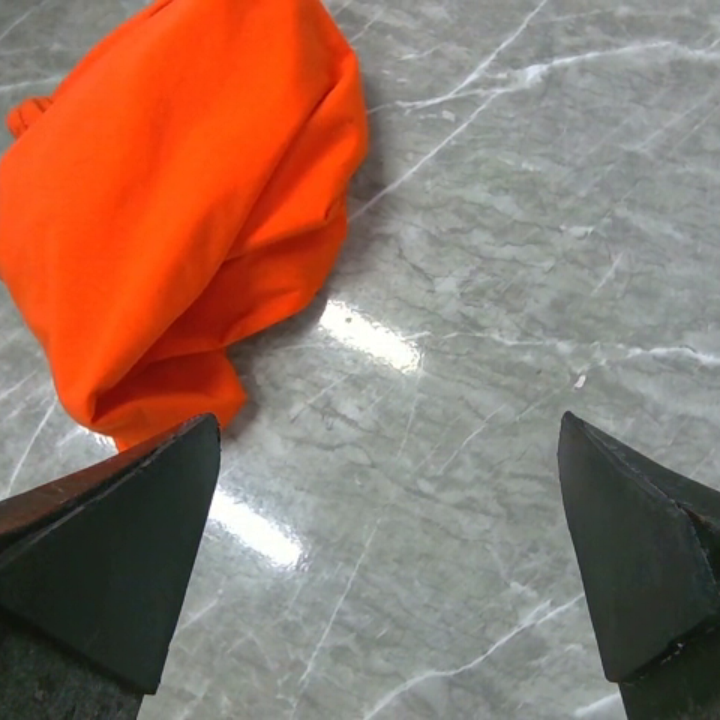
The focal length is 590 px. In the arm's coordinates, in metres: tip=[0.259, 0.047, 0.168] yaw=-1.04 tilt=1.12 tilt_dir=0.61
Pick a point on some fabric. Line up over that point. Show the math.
Fabric: pixel (170, 221)
Where the gripper would land: (448, 467)
Offset right in the image: about -0.123 m
Offset up in the image: about 0.110 m
Image right, in the arm's axes = (cos(yaw), sin(yaw)) = (cos(-1.04), sin(-1.04)) = (0.506, -0.862)
Image up, in the arm's axes = (-sin(yaw), cos(yaw)) = (0.862, 0.506)
Move = offset right * image right + offset up * image up = -0.123 * (0.506, -0.862) + 0.110 * (0.862, 0.506) = (0.033, 0.162) m
Goal = tip + move = (0.259, 0.047) + (0.033, 0.162) = (0.292, 0.209) m
Length of the move = sqrt(0.033^2 + 0.162^2) = 0.165 m
Already lined up (within 0.02 m)? 0.165 >= 0.02, so no
